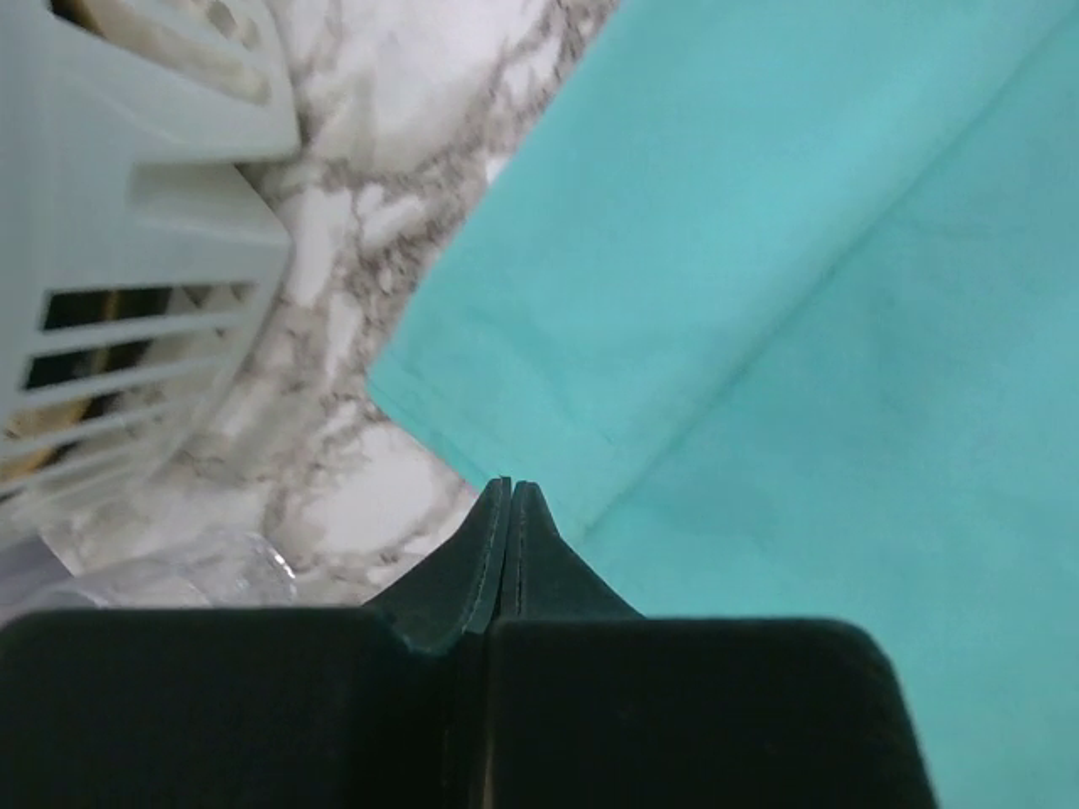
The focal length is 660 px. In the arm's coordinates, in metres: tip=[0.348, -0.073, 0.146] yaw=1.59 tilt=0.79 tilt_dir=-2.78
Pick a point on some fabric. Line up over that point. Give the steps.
Fabric: at (754, 307)
Going straight down, the gripper lands at: (630, 417)
Error right in the image ≈ 0.047 m
Error up in the image ≈ 0.044 m
Image right, in the arm's axes = (cos(yaw), sin(yaw)) = (cos(1.59), sin(1.59)) = (-0.019, 1.000)
Image up, in the arm's axes = (-sin(yaw), cos(yaw)) = (-1.000, -0.019)
Move = error right × image right + error up × image up = 0.047 × (-0.019, 1.000) + 0.044 × (-1.000, -0.019) = (-0.045, 0.046) m
Goal = tip + move = (0.348, -0.073) + (-0.045, 0.046) = (0.303, -0.027) m
Distance to move = √((-0.045)² + 0.046²) = 0.064 m
Already lined up (within 0.02 m)? 0.064 ≥ 0.02, so no
